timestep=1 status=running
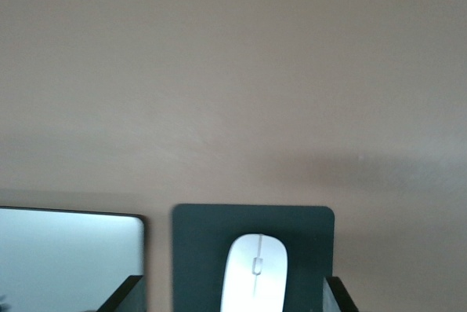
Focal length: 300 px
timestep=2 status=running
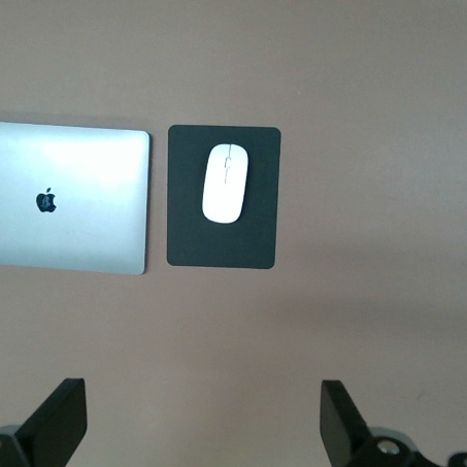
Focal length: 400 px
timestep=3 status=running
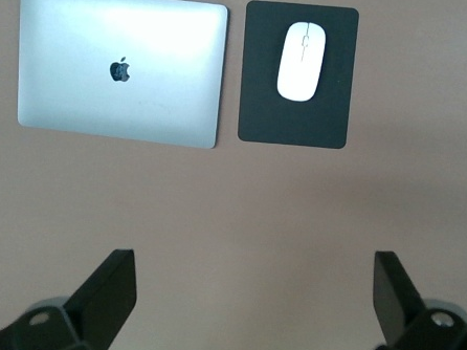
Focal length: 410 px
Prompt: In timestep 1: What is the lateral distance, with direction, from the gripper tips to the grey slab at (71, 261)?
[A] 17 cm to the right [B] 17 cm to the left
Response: [B]

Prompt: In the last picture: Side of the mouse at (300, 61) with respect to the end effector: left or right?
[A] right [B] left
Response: [A]

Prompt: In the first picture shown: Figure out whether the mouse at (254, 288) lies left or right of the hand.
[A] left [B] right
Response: [B]

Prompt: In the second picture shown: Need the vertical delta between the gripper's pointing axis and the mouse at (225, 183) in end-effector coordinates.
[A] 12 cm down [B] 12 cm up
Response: [B]

